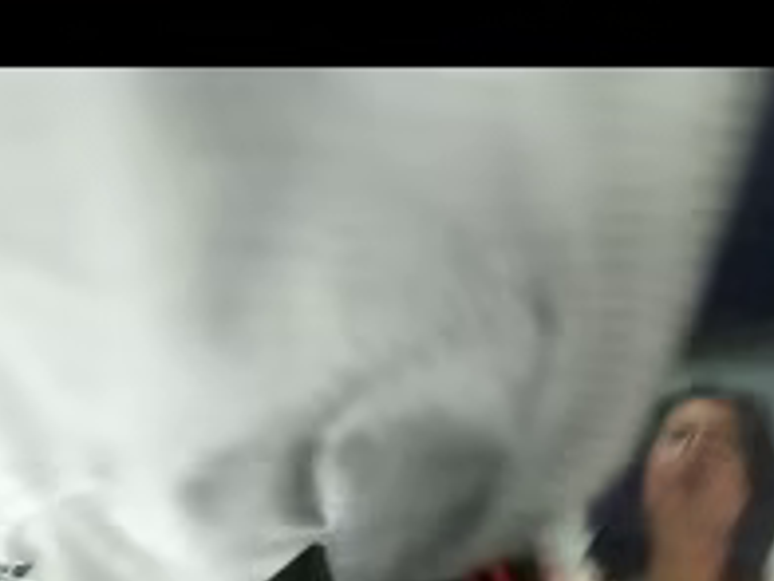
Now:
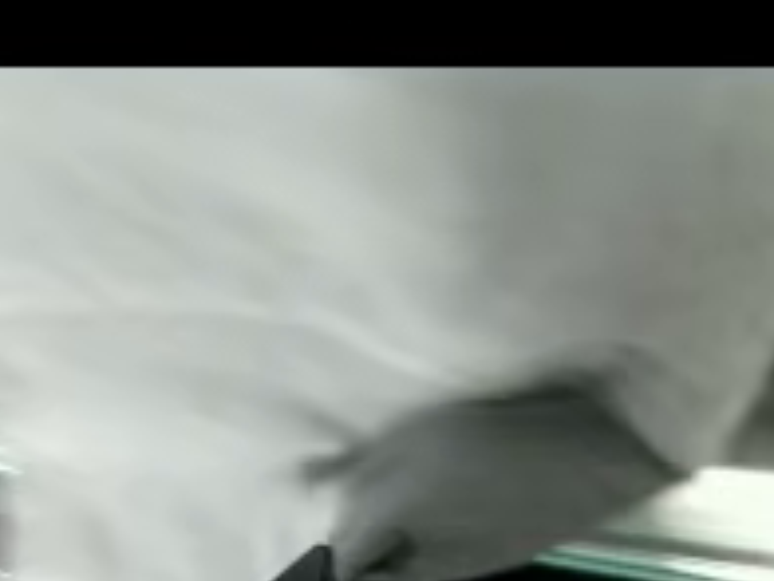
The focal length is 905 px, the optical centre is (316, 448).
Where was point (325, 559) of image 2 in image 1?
on the gripper
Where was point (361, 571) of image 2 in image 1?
on the gripper
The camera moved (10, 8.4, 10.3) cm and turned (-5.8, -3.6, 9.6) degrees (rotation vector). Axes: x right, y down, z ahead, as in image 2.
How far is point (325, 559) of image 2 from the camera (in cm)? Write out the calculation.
In image 1: it moves with the camera, so can't triangulate
Estimated depth ≈ 15.7 cm
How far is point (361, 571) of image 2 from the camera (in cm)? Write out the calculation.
In image 1: it moves with the camera, so can't triangulate
Estimated depth ≈ 15.2 cm
